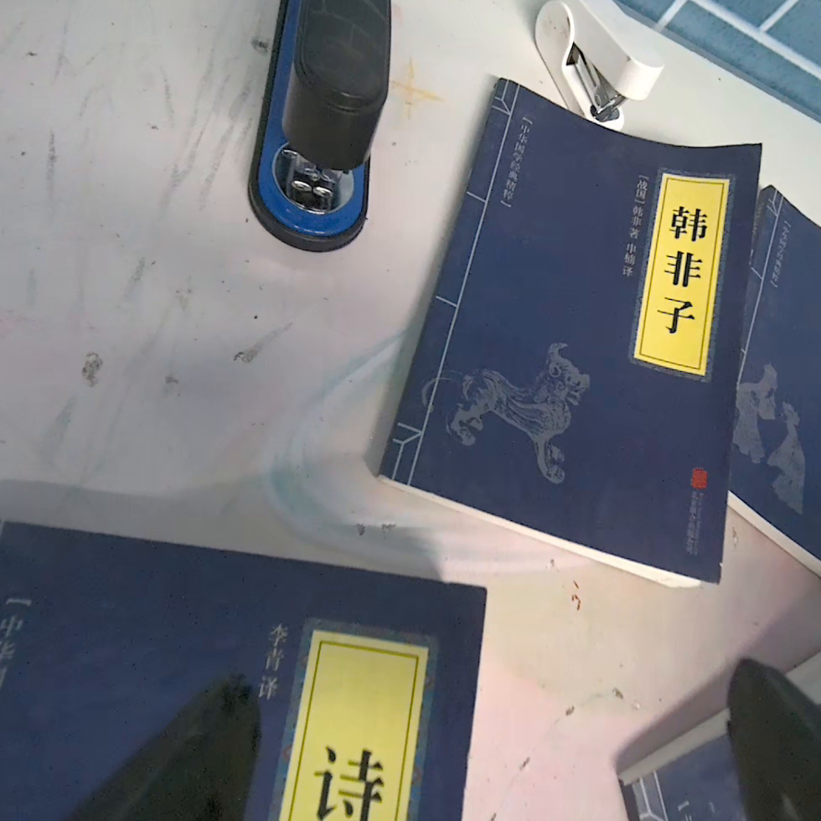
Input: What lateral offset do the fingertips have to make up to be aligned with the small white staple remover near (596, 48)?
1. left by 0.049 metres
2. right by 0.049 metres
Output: 2.
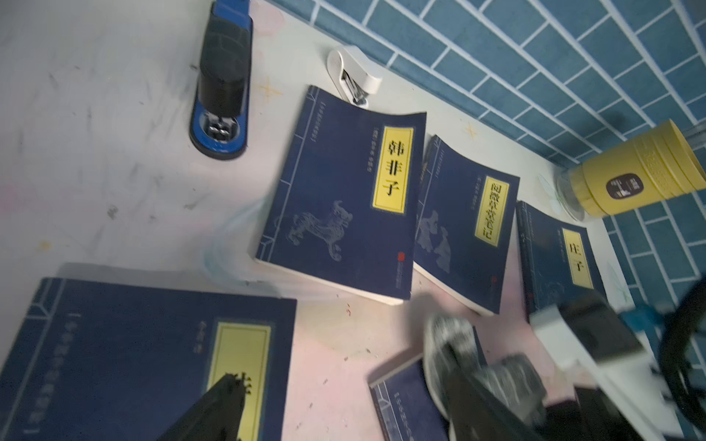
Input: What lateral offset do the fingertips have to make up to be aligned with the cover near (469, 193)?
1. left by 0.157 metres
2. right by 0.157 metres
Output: 2.
